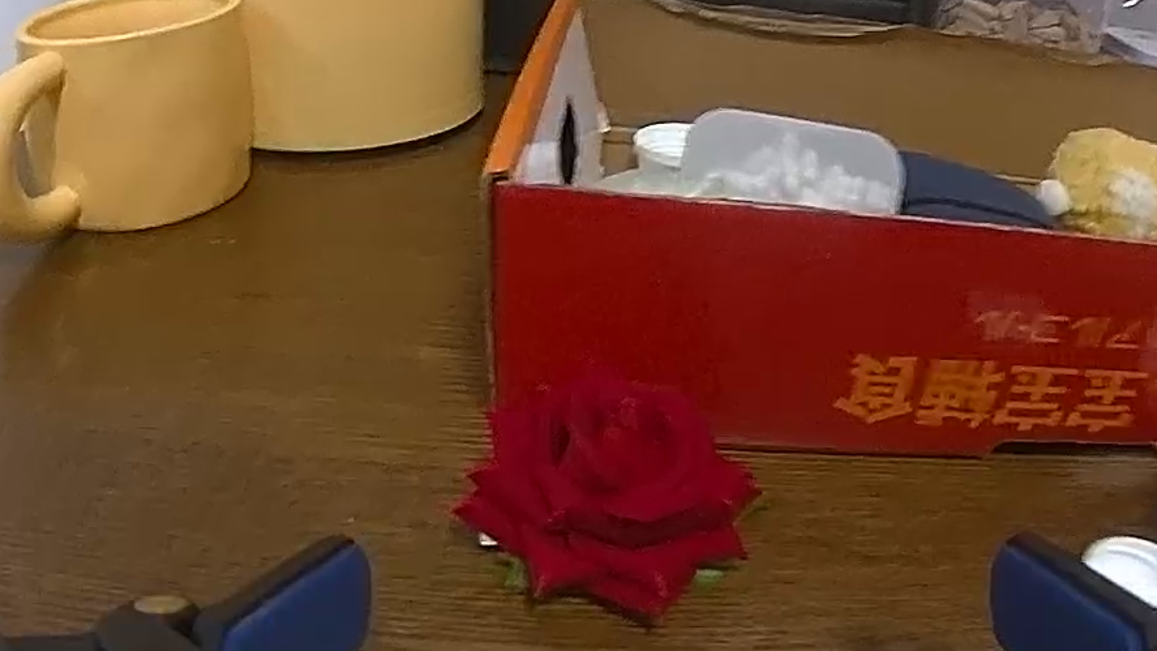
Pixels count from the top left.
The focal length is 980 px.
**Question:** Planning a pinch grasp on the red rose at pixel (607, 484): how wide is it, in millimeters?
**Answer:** It's about 55 mm across.

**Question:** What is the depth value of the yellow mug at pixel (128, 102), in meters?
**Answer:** Close to 0.30 m.

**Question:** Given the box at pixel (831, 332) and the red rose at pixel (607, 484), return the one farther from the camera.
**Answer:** Probably the box.

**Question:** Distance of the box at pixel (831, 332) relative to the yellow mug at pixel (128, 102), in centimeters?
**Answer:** Approximately 26 cm.

